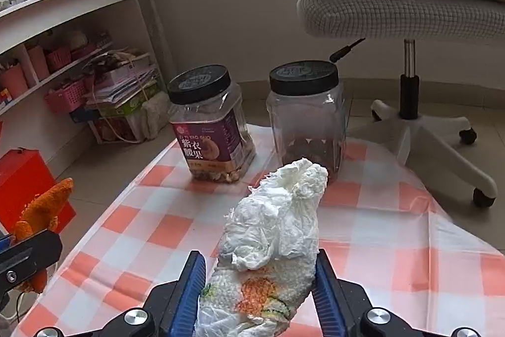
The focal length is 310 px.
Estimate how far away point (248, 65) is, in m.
1.290
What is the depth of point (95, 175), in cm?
116.5
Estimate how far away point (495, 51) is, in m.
0.861
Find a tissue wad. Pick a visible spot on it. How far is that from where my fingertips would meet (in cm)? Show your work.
Where the fingertips would meet: pixel (261, 269), depth ≈ 12.9 cm
Tissue wad: pixel (263, 275), depth ≈ 10.2 cm
Ahead = object depth - fingertip depth = 10.2 - 12.9 = -2.7 cm
Right of the fingertips ≈ 0.0 cm
Down from the fingertips ≈ -0.5 cm
Straight-line distance = √(ahead² + right² + down²) = √((-2.7)² + 0.0² + (-0.5)²) = 2.7 cm
